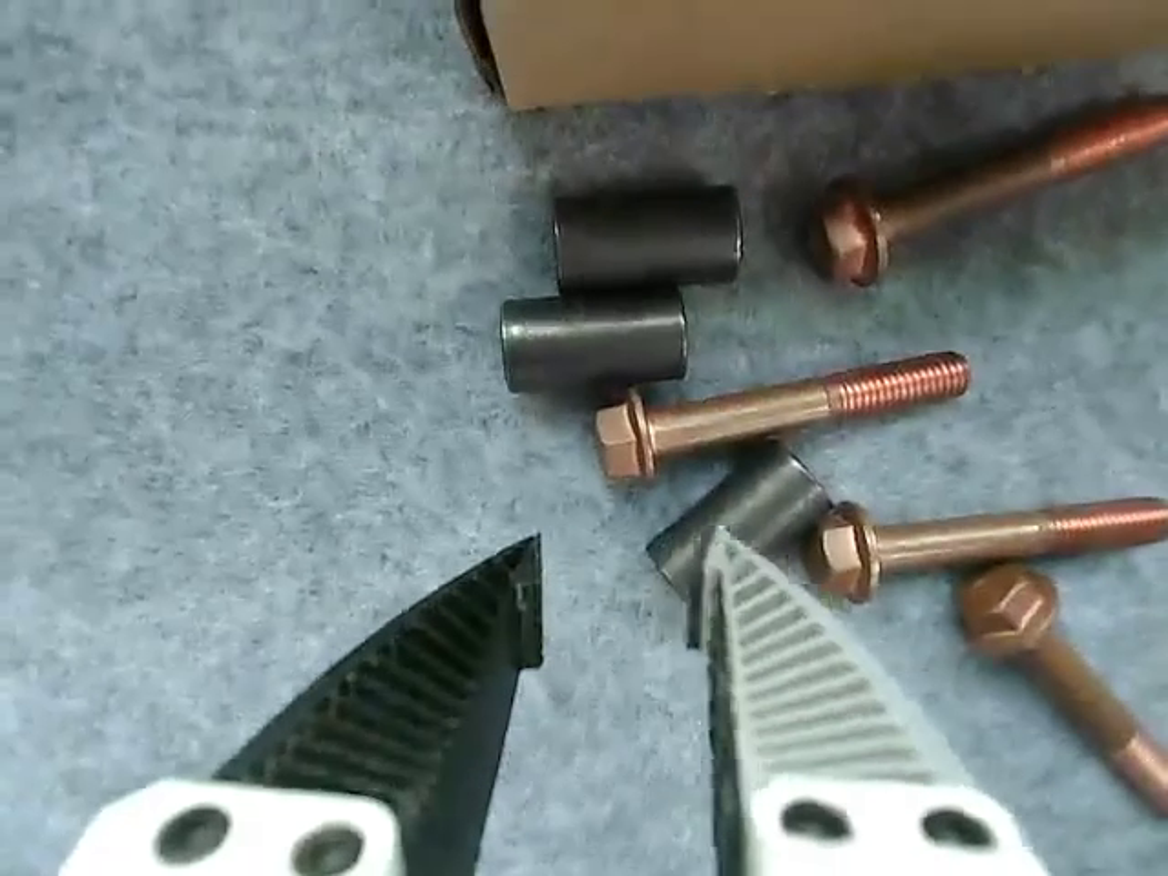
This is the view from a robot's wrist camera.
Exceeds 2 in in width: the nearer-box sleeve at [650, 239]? no
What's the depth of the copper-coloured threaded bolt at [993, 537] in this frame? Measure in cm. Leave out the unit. 16
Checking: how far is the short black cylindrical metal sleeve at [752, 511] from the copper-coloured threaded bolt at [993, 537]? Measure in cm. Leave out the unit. 5
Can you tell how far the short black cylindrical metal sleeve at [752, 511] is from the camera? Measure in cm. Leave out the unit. 15
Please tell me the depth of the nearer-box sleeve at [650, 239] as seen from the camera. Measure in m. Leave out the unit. 0.14
